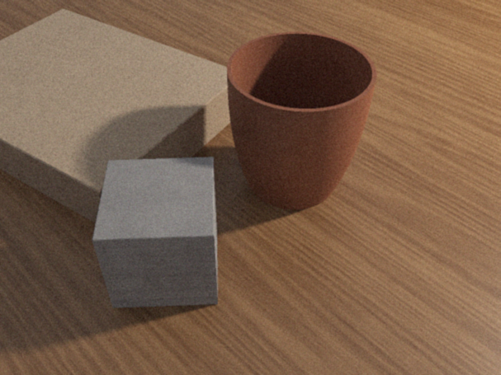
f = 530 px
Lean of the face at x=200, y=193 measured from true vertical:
90 degrees
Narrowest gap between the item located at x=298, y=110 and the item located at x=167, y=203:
2.4 centimetres
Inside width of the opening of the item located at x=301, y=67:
7.7 centimetres
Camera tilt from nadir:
46 degrees
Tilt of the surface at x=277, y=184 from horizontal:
79 degrees
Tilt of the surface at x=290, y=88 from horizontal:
83 degrees
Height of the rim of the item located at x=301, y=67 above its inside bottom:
7.7 centimetres
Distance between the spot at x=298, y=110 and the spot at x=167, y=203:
7.8 centimetres
